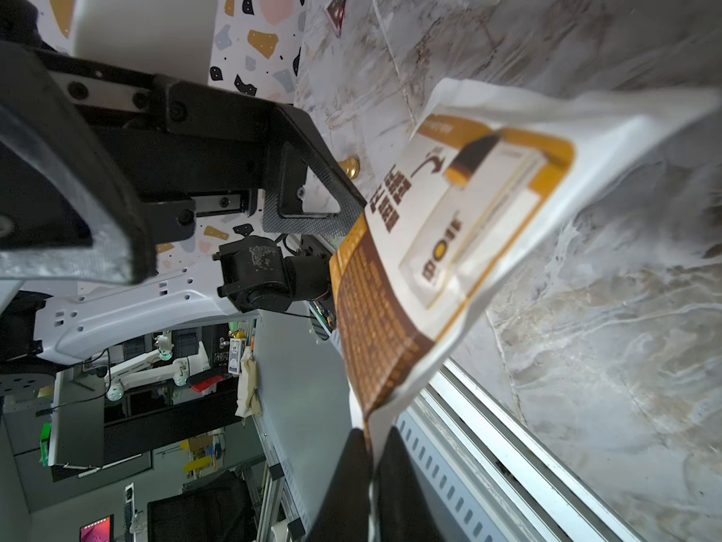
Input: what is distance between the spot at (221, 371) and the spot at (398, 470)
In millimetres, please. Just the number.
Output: 1029
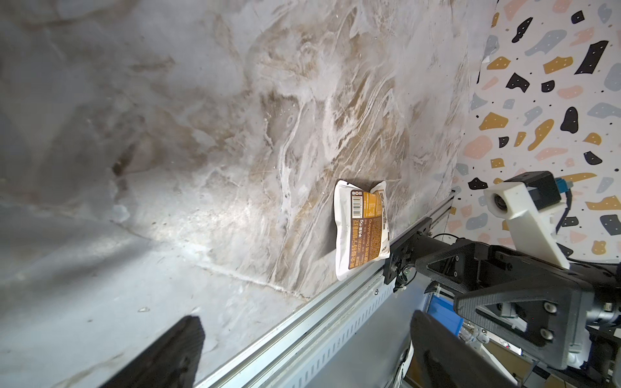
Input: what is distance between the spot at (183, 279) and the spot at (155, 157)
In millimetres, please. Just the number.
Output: 72
